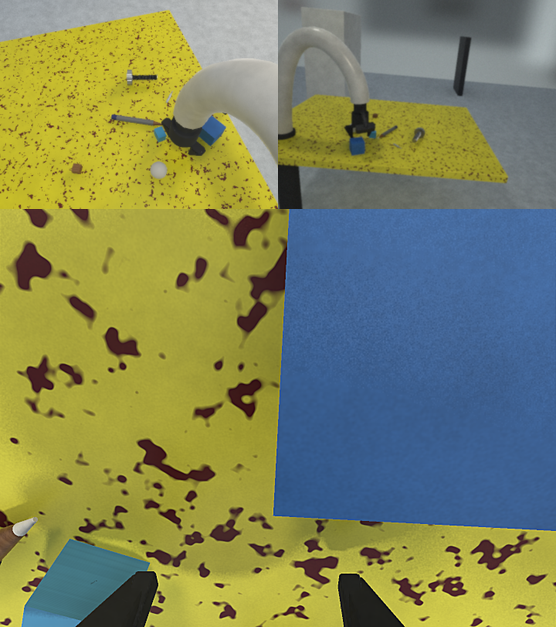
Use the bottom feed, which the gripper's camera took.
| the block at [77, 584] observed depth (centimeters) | 12.0 |
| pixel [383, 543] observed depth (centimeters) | 12.8 |
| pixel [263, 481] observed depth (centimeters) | 11.6 |
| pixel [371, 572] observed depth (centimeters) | 13.6 |
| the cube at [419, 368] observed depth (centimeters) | 4.7 |
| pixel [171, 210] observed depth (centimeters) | 8.0 |
